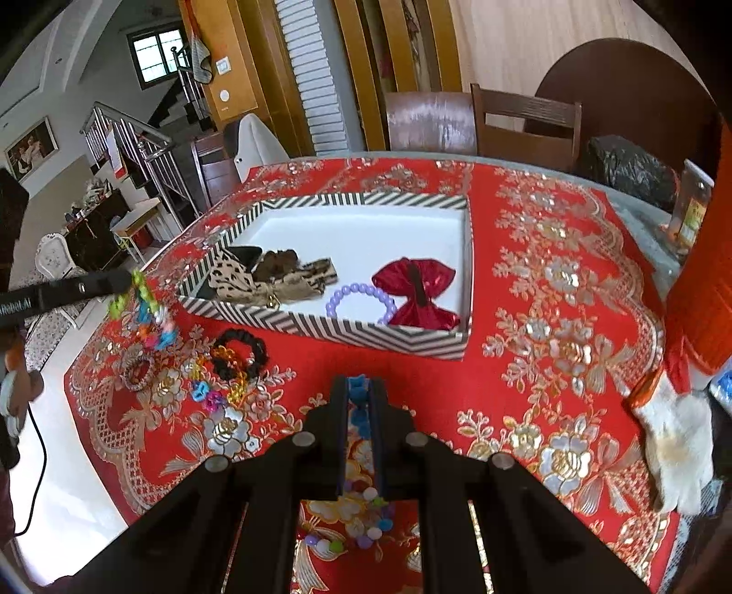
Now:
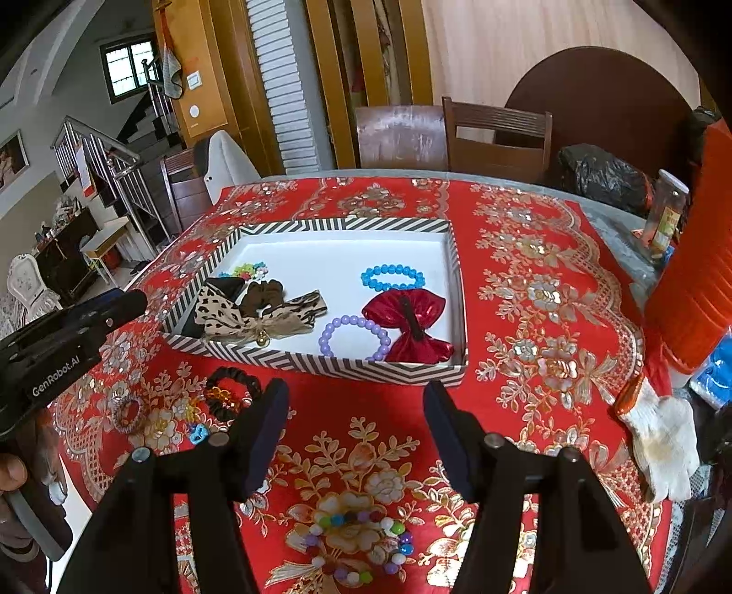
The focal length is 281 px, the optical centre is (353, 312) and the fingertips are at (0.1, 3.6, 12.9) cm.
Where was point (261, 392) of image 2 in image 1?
[265, 353]
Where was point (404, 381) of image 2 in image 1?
[405, 348]
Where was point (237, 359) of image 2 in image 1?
[246, 321]
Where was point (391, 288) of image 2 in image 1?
[403, 258]
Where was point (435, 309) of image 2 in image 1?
[444, 279]
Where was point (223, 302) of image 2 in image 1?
[237, 267]
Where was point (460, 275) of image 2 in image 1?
[472, 248]
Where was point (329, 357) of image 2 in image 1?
[330, 318]
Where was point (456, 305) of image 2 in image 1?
[466, 278]
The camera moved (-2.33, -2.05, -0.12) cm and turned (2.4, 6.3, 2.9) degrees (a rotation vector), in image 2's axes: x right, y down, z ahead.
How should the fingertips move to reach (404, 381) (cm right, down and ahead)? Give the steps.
Same point in image 1: (405, 348)
Lens distortion: small
Without the rotation = (405, 348) rotated by (-2.4, -6.3, -2.9) degrees = (376, 358)
Shift in x = 376 − 404 = -28 px
Pixels from centre = 376 − 353 = 23 px
Depth = (focal length × move right − pixels from centre × move ahead) / shift = (281 × (-2.33) − 23 × (-0.12)) / (-28) = (-654.73 − (-2.76)) / (-28) = -651.97 / (-28) = 23.3 cm
Right of the camera ≈ 4.4 cm
Down from the camera ≈ 5.9 cm
From the fingertips = (right, down, depth) − fingertips = (4.4, 5.9, 23.3) − (0.1, 3.6, 12.9) = (4.3, 2.3, 10.4) cm
Between the fingers? no
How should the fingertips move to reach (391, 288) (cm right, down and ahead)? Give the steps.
Same point in image 1: (403, 258)
Lens distortion: small
Without the rotation = (403, 258) rotated by (-2.4, -6.3, -2.9) degrees = (369, 269)
Shift in x = 369 − 391 = -22 px
Pixels from centre = 369 − 353 = 16 px
Depth = (focal length × move right − pixels from centre × move ahead) / shift = (281 × (-2.33) − 16 × (-0.12)) / (-22) = (-654.73 − (-1.92)) / (-22) = -652.81 / (-22) = 29.7 cm
Right of the camera = (x − centre x) × depth / focal length = (391 − 353) × 29.7 / 281 = 4.0 cm
Down from the camera = (y − centre y) × depth / focal length = (288 − 312) × 29.7 / 281 = -2.5 cm
From the fingertips = (right, down, depth) − fingertips = (4.0, -2.5, 29.7) − (0.1, 3.6, 12.9) = (3.9, -6.1, 16.8) cm
Between the fingers? no
